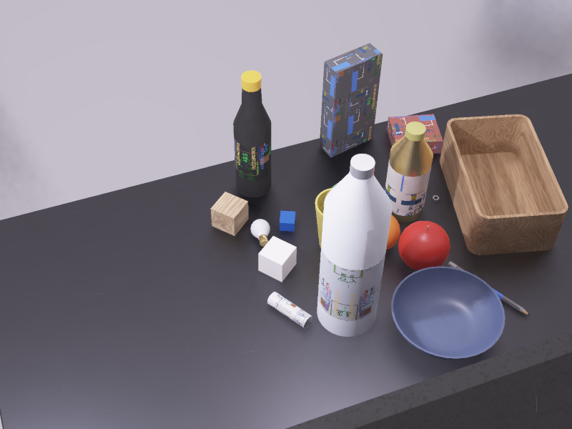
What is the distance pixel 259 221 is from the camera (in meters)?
1.372

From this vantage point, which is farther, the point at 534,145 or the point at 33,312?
the point at 534,145

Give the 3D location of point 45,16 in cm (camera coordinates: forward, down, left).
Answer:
(282.4, -64.5, 78.3)

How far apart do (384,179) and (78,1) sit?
1.766 meters

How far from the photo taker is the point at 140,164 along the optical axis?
236.5 cm

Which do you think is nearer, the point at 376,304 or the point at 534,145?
the point at 376,304

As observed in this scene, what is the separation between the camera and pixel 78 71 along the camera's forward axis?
2632 mm

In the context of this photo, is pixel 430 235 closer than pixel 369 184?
No

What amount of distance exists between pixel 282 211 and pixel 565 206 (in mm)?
441

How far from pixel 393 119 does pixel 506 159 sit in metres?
0.209

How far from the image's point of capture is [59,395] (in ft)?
3.912

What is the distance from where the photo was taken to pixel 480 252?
53.78 inches

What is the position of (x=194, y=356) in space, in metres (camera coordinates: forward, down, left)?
(1.237, 0.202, 0.131)

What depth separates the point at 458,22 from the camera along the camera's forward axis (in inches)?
111.37

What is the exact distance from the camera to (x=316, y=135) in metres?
2.454

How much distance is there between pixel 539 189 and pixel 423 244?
26.1cm

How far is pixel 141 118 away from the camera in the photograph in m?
2.493

